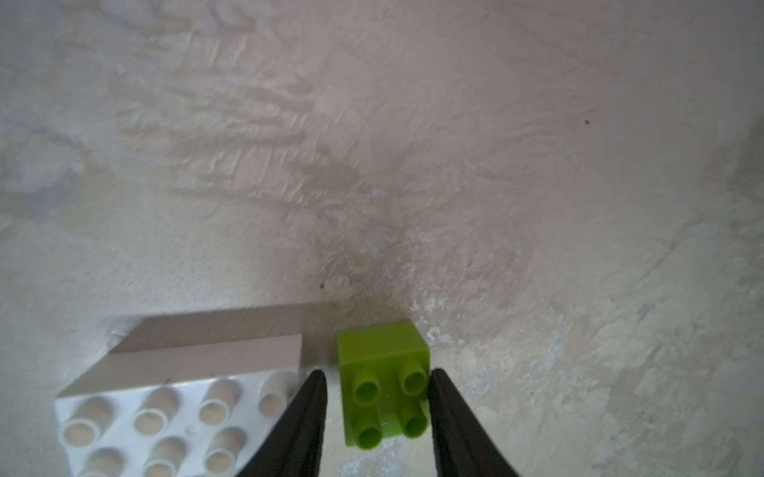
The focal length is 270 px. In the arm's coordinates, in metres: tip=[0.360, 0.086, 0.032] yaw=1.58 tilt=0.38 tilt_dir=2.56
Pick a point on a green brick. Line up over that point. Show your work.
Green brick: pixel (383, 353)
Going straight down, the gripper lands at: (379, 389)
Error right in the picture ~ 0.000 m
Error up in the picture ~ 0.015 m
Picture right, in the arm's axes = (cos(yaw), sin(yaw)) = (cos(1.58), sin(1.58)) = (-0.009, 1.000)
Picture up, in the arm's axes = (-sin(yaw), cos(yaw)) = (-1.000, -0.009)
Move = error right * picture right + error up * picture up = 0.000 * (-0.009, 1.000) + 0.015 * (-1.000, -0.009) = (-0.015, 0.000) m
Goal = tip + move = (0.360, 0.086) + (-0.015, 0.000) = (0.345, 0.086) m
Length of the move = sqrt((-0.015)**2 + 0.000**2) = 0.015 m
Lined up already (within 0.02 m)? 0.015 < 0.02, so yes
